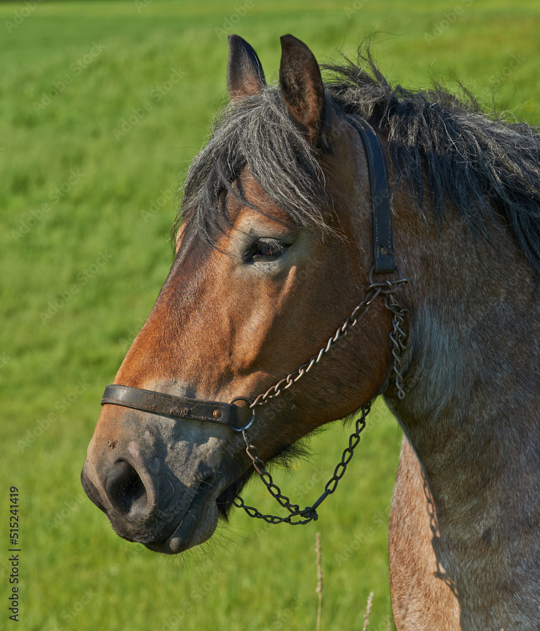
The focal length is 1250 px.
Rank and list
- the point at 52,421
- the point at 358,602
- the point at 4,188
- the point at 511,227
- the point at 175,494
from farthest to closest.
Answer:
the point at 4,188 → the point at 52,421 → the point at 358,602 → the point at 511,227 → the point at 175,494

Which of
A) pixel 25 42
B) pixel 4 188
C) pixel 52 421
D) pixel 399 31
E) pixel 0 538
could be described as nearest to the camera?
pixel 0 538

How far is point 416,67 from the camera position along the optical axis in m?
34.3

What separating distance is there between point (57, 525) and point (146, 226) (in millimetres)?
15286

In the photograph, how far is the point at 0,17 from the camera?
211ft

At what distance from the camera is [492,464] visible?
4719 mm

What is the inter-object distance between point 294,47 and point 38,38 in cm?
5127

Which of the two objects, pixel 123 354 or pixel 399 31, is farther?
pixel 399 31

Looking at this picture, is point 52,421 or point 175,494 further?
point 52,421

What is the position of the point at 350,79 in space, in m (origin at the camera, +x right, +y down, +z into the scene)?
(0.34, -1.01, 5.32)

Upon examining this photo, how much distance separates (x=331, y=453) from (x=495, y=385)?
32.1 ft

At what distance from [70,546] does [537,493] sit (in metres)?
7.29

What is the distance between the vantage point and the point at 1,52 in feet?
159

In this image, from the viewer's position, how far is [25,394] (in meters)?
18.4

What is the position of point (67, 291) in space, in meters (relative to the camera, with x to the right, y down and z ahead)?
(-3.83, -0.45, 23.58)

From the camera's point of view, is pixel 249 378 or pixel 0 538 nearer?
pixel 249 378

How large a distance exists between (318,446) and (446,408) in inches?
418

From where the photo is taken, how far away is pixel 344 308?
14.7ft

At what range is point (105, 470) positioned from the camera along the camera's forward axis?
4.14 metres

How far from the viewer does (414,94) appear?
5398 mm

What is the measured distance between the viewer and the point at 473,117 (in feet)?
17.2

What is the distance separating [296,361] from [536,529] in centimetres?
110

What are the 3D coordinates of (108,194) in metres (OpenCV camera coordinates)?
(-3.75, -2.80, 28.89)
